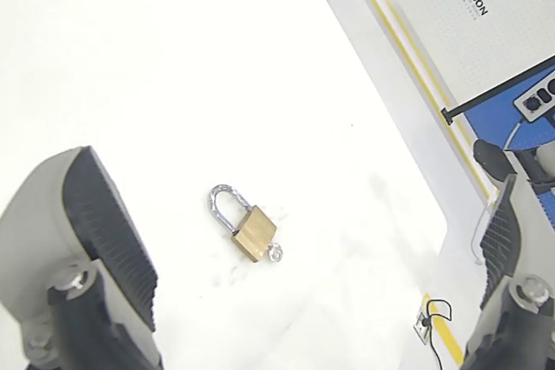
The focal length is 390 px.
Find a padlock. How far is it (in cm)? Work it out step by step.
Pixel: (253, 234)
Opposite edges: (213, 188), (278, 259)
Apparent size = sqrt((278 - 213)^2 + (259 - 188)^2) = 96 px
Physical size ≈ 9.6 cm
Distance from the camera = focal length * physical size / apparent size = 390 * 9.6 / 96 = 39.0 cm
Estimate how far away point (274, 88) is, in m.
0.489
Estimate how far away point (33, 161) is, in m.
0.255
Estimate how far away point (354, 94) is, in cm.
65.6
